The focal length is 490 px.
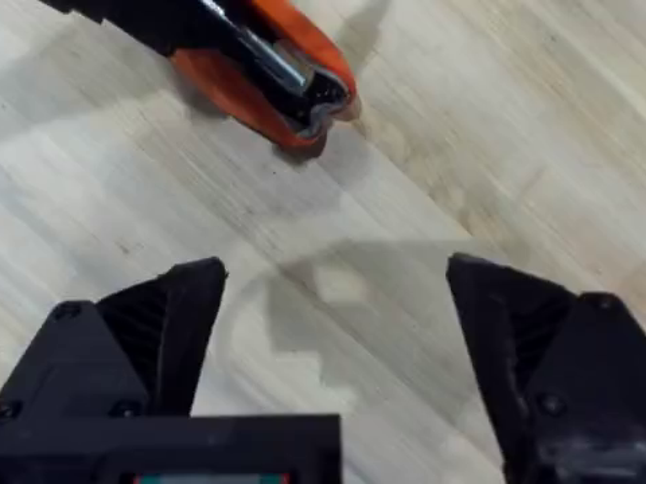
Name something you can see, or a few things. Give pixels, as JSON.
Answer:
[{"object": "pouch", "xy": [299, 81]}]

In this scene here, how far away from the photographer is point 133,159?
0.424 meters

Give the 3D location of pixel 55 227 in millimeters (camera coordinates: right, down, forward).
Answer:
(-228, -12, 425)

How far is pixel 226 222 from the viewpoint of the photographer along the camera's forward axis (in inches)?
16.77

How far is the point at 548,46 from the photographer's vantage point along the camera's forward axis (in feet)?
1.393

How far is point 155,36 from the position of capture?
27.0cm

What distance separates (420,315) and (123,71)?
0.331m

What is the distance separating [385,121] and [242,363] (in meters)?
0.244

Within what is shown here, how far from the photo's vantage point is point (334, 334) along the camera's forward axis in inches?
16.87

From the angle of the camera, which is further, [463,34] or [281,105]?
[463,34]

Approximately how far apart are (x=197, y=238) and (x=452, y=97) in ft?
0.831

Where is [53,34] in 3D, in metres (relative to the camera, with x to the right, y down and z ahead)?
(-0.230, -0.178, 0.421)

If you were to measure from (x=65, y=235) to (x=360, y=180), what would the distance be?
257 mm

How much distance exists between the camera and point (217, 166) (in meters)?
0.425

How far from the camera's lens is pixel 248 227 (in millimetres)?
426

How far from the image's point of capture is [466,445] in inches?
16.98

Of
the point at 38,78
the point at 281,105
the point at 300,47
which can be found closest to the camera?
the point at 300,47

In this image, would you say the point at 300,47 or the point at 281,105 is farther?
the point at 281,105
